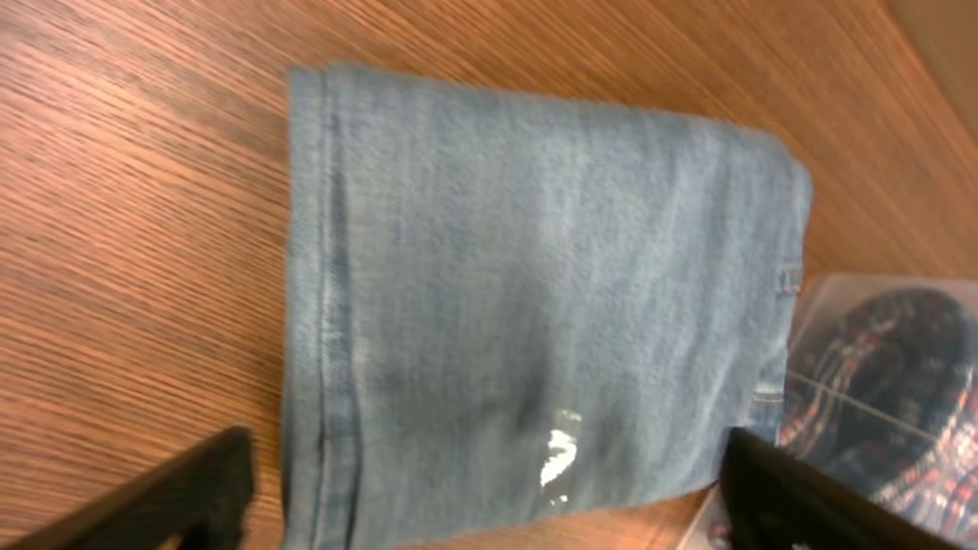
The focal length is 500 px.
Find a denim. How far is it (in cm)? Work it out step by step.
Position in the image: (544, 243)
Edges: (542, 517), (550, 99)
Size in pixels = √((550 - 542)² + (517 - 99)²) = 418 px
Actual size ≈ 16.1 cm
Distance = focal length · actual size / size in pixels = 500 · 16.1 / 418 = 19.3 cm
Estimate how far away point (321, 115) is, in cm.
14.1
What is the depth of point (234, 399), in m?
0.19
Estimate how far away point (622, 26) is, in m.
0.23
